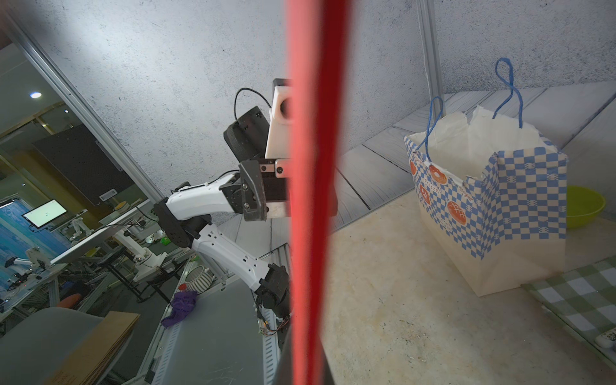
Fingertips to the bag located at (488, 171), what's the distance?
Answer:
15.2 in
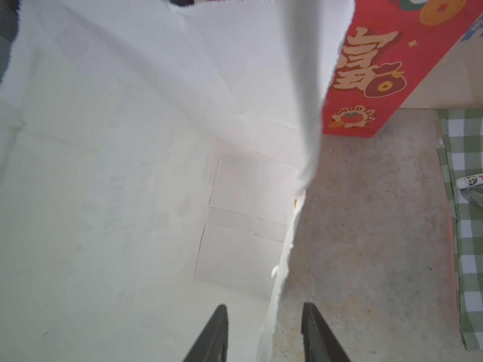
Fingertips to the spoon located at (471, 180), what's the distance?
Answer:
14.3 in
